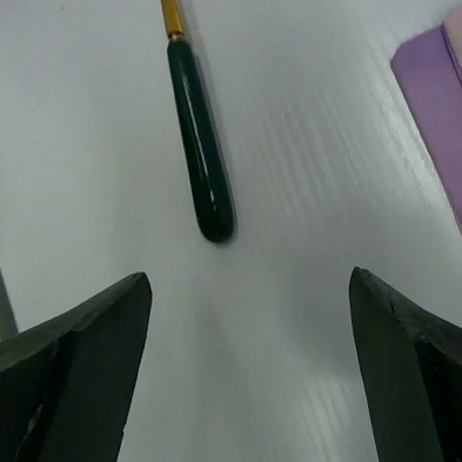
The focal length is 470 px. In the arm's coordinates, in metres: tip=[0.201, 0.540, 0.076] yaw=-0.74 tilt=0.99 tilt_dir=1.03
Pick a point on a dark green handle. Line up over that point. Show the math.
Dark green handle: pixel (212, 200)
Spot straight below the gripper: (282, 276)
Offset right in the picture ≈ -0.025 m
Offset up in the picture ≈ 0.031 m
Picture right, in the arm's axes = (cos(yaw), sin(yaw)) = (cos(-0.74), sin(-0.74)) = (0.738, -0.674)
Picture up, in the arm's axes = (-sin(yaw), cos(yaw)) = (0.674, 0.738)
Move = offset right × picture right + offset up × picture up = -0.025 × (0.738, -0.674) + 0.031 × (0.674, 0.738) = (0.002, 0.040) m
New position = tip + move = (0.201, 0.540) + (0.002, 0.040) = (0.203, 0.580) m
Length of the move = √(0.002² + 0.040²) = 0.040 m
Lined up already (within 0.02 m)? 0.040 ≥ 0.02, so no
